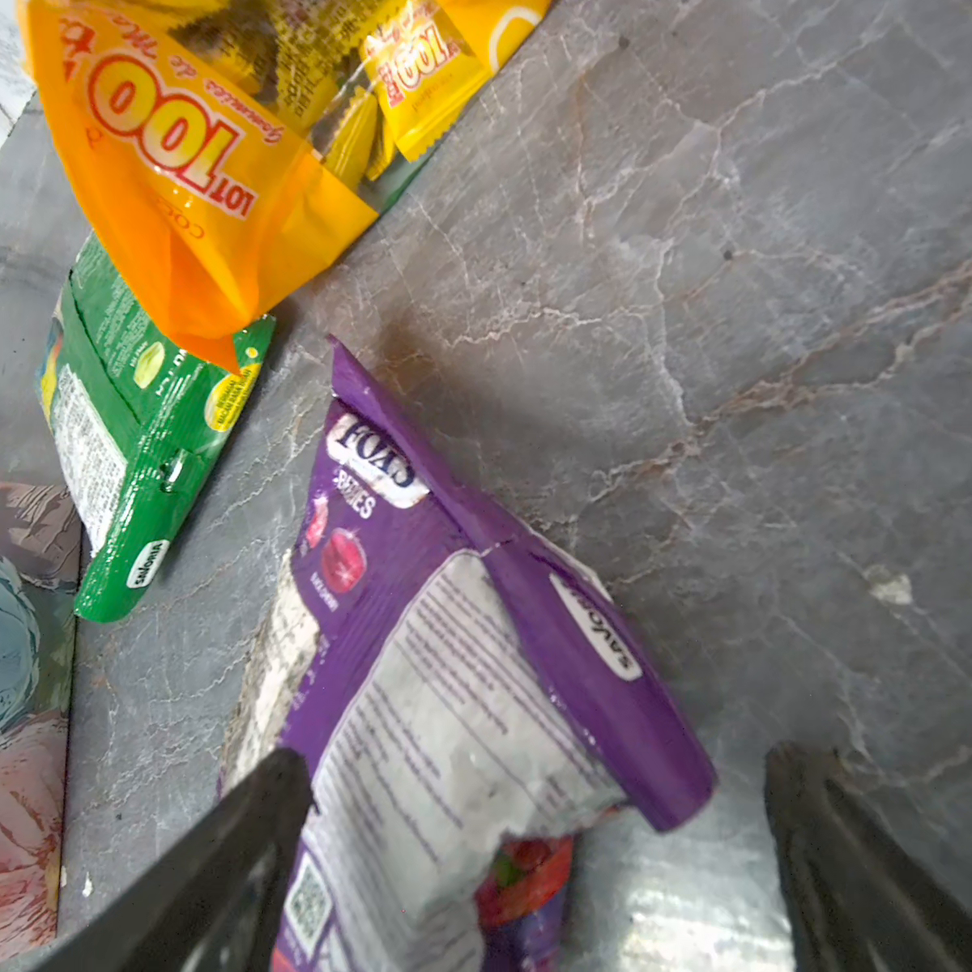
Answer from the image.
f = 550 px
Operator: What horizontal direction, left or right, takes the purple snack packet at (454, 676) to the green packet at (140, 407) in this picture?
[A] left
[B] right
Robot: [A]
Operator: up or down in the image to move the gripper toward the green packet at (140, 407)?
[A] down
[B] up
Robot: [B]
Operator: With the green packet at (140, 407) as the fixed target, is the purple snack packet at (454, 676) moved down or up in the image?
[A] down
[B] up
Robot: [B]
Operator: The green packet at (140, 407) is the goal; which way does the purple snack packet at (454, 676) move relative to the camera: farther or closer?
[A] closer
[B] farther
Robot: [B]
